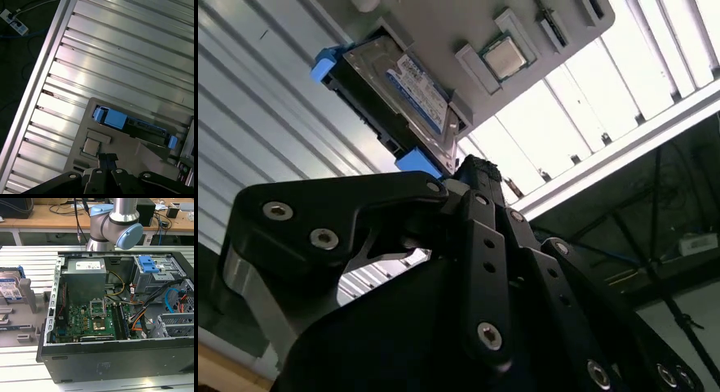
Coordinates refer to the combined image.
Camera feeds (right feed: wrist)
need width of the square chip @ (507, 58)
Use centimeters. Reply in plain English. To fit around the square chip @ (507, 58), the fingers should spread 3.0 cm.
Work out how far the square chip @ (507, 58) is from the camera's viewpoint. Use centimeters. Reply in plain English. The square chip @ (507, 58) sits 31.1 cm from the camera.
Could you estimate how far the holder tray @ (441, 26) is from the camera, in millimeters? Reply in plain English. The z-distance from the camera to the holder tray @ (441, 26) is 306 mm.
